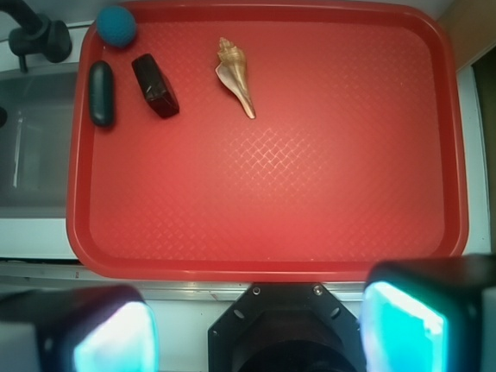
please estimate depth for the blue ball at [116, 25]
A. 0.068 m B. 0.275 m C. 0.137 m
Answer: B.
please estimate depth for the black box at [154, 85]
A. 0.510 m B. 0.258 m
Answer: B.
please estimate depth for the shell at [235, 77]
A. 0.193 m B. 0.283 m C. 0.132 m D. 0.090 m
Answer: B.
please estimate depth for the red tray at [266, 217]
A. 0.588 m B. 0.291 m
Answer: B.
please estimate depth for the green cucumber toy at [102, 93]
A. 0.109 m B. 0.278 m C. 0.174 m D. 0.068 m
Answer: B.
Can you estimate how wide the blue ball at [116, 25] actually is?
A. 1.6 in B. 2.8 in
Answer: A.
